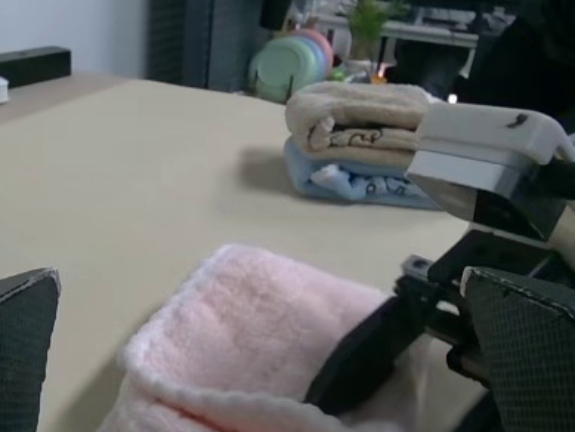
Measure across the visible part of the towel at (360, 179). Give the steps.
Actual size ≈ 3.5 cm
Edge pixels: (355, 202), (364, 163)
Apparent size = √((364 − 355)² + (202 − 163)²) = 40 px
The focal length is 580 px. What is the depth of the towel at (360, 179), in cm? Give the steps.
Depth = focal length × actual size ÷ apparent size = 580 × 3.5 ÷ 40 = 50.8 cm
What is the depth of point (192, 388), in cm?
22.5
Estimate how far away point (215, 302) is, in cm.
28.0
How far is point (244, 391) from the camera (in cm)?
23.9
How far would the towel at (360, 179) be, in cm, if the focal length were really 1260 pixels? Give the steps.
Depth = focal length × actual size ÷ apparent size = 1260 × 3.5 ÷ 40 = 110.2 cm
